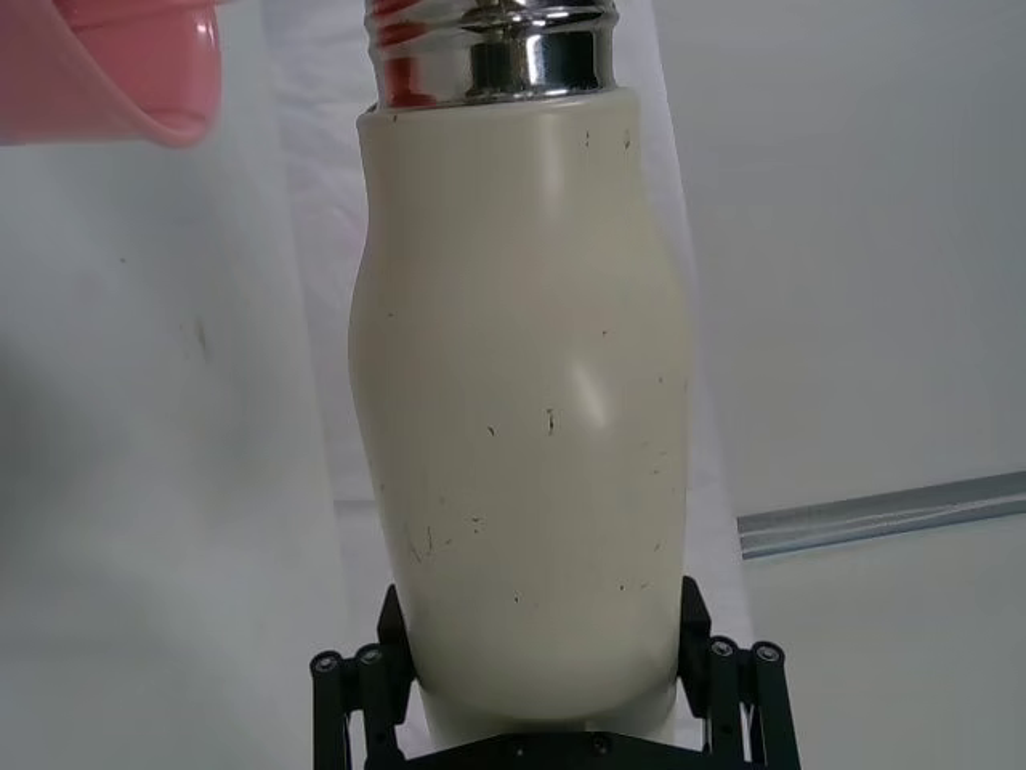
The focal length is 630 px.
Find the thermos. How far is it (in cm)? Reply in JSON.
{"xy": [523, 403], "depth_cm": 11.0}
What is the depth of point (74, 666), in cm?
17.2
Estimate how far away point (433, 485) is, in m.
0.122
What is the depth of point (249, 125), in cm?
39.0
